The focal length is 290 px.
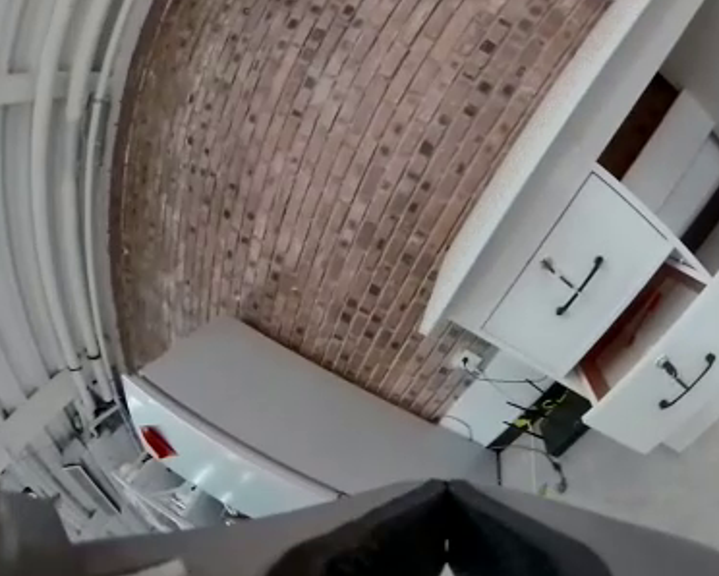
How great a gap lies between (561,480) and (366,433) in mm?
788

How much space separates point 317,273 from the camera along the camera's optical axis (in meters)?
1.270

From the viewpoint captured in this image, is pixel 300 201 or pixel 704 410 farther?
pixel 300 201

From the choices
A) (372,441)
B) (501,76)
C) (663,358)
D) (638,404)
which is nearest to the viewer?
(663,358)

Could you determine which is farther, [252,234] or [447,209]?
[252,234]

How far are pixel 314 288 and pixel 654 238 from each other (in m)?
1.187

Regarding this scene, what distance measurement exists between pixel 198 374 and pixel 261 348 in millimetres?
305

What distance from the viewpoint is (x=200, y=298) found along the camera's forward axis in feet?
5.234

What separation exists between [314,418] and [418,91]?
1225mm

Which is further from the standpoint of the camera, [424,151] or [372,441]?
[372,441]

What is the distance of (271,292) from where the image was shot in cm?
139.6

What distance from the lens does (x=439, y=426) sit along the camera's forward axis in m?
1.274

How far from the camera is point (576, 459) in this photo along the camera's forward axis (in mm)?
716

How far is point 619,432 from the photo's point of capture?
0.314 metres

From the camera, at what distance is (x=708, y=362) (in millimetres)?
224

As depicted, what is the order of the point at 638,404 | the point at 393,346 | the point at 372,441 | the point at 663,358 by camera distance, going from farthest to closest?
1. the point at 393,346
2. the point at 372,441
3. the point at 638,404
4. the point at 663,358

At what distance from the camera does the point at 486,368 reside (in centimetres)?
111.2

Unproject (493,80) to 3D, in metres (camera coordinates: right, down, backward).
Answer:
(0.378, -0.688, -0.798)

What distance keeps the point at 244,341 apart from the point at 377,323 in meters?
0.609

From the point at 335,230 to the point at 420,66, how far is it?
0.649m

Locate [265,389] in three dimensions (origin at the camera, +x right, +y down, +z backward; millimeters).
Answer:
(-386, 389, -1153)

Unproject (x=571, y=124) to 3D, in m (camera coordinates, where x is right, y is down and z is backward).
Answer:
(0.274, -0.245, -0.322)

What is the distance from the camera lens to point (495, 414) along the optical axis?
1.152 meters
